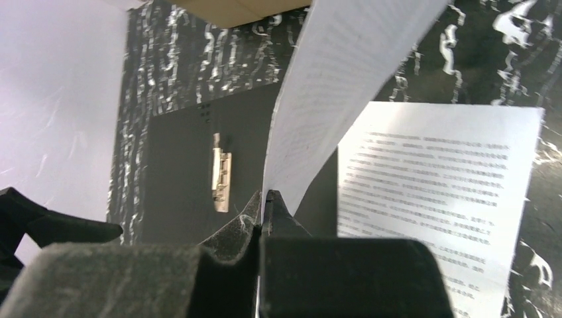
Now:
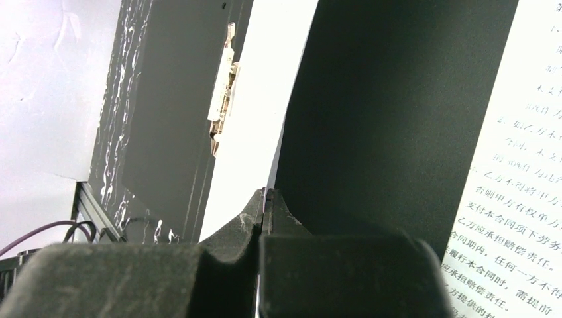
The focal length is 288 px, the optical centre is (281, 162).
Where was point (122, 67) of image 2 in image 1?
[126, 163]
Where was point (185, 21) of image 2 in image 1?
[180, 130]
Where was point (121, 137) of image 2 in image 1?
[134, 216]
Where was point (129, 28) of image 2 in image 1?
[129, 135]
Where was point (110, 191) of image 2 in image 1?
hidden
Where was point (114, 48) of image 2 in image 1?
[116, 150]
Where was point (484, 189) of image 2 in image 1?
[344, 194]
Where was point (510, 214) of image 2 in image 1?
[354, 202]
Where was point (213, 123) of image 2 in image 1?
[213, 191]
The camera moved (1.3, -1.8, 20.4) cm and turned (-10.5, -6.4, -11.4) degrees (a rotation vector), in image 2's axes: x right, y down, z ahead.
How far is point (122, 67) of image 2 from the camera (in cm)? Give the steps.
In image 1: (126, 163)
Lens distortion: small
Corrected for the turn = (126, 163) rotated by (10.5, 6.4, 11.4) degrees = (170, 84)
Parallax in x = 170 - 122 = 48 px
Pixels from centre = 170 - 281 = -111 px
Depth = (focal length · move right - pixels from centre · move ahead) / parallax = (288 · 1.3 - (-111) · 20.4) / 48 = (374.4 - (-2264.4)) / 48 = 2638.8 / 48 = 55.0 cm
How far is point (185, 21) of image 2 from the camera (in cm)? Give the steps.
In image 1: (180, 130)
Lens distortion: small
Corrected for the turn = (180, 130) rotated by (10.5, 6.4, 11.4) degrees = (225, 60)
Parallax in x = 225 - 185 = 40 px
Pixels from centre = 225 - 281 = -56 px
Depth = (focal length · move right - pixels from centre · move ahead) / parallax = (288 · 1.3 - (-56) · 20.4) / 40 = (374.4 - (-1142.4)) / 40 = 1516.8 / 40 = 37.9 cm
